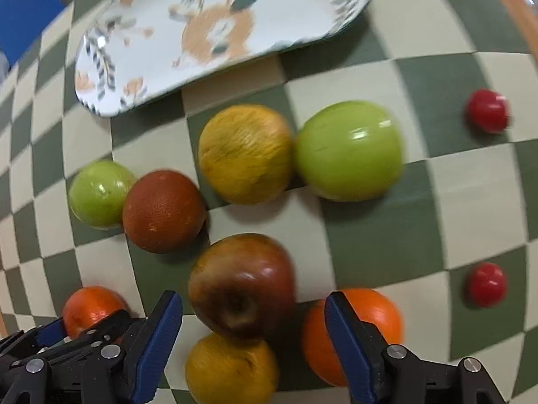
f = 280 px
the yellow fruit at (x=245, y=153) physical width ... 5cm
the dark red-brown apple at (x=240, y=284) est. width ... 6cm
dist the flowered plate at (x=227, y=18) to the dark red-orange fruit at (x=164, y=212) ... 16cm
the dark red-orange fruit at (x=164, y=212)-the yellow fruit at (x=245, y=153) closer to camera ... The yellow fruit
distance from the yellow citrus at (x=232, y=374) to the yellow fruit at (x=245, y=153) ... 12cm
